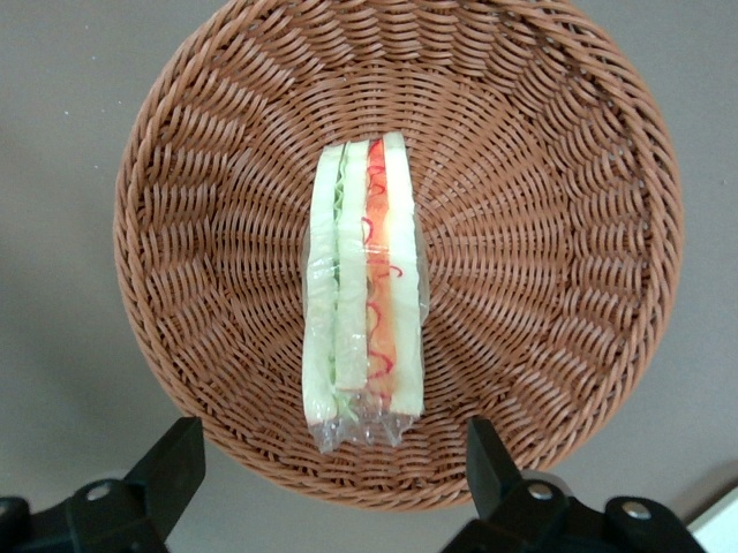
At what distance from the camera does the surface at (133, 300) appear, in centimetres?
It's 24.8 cm away.
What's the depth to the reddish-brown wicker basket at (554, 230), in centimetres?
26.0 cm from the camera.
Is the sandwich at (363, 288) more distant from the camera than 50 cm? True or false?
False.
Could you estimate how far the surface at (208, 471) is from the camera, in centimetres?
The surface at (208, 471) sits about 32.6 cm away.
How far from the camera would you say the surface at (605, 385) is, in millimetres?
The camera is 231 mm from the surface at (605, 385).
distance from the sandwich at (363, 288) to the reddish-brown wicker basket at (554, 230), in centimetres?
Around 13.5 cm, point to point.
